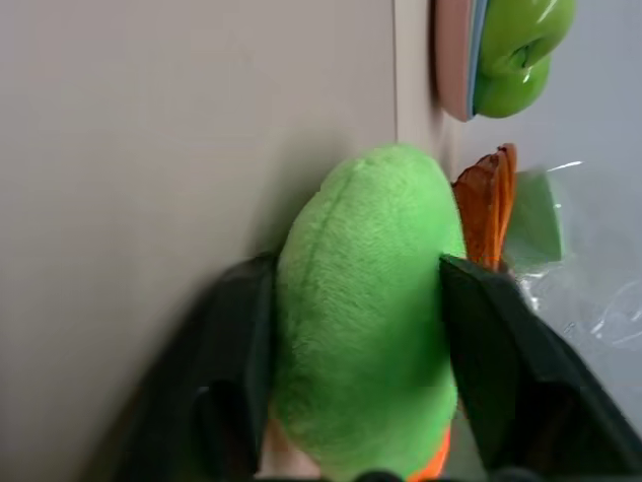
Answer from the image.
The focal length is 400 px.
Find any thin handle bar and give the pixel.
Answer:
Not in view.
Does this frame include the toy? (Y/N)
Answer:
Y.
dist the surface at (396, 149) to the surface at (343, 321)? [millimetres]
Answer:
48
